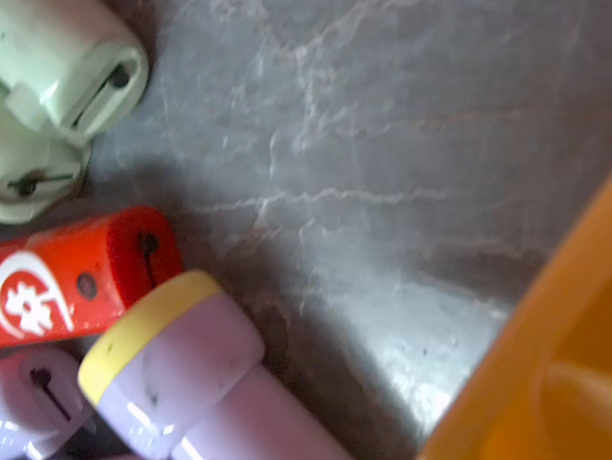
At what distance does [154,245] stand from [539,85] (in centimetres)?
12.3

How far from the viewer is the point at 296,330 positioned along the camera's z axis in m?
0.15

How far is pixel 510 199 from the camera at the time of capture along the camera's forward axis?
0.11m

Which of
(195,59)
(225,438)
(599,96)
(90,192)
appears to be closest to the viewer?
(599,96)

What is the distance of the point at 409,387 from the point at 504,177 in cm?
6.4

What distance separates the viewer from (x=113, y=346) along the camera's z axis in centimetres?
13.1

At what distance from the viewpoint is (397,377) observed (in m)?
0.14

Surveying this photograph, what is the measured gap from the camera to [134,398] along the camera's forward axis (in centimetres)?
12.9

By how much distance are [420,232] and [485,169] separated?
0.02 m

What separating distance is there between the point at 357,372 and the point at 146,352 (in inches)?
2.40

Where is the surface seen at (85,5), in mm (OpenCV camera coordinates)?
(-60, -58, 139)

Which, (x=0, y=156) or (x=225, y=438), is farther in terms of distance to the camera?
(x=0, y=156)

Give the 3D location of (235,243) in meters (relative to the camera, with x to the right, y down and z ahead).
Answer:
(-0.022, 0.004, 0.158)

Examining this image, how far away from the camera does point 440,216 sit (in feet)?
0.40

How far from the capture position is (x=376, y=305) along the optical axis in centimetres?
13.6

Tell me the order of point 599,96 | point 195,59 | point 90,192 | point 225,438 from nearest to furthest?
point 599,96
point 225,438
point 195,59
point 90,192

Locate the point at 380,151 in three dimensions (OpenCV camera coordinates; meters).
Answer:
(0.021, -0.020, 0.127)

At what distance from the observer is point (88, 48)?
0.445 ft

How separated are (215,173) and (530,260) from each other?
99 millimetres

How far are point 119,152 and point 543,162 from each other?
141 millimetres

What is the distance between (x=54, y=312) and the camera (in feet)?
0.52

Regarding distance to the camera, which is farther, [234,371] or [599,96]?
[234,371]

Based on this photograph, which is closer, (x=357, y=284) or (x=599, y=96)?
(x=599, y=96)
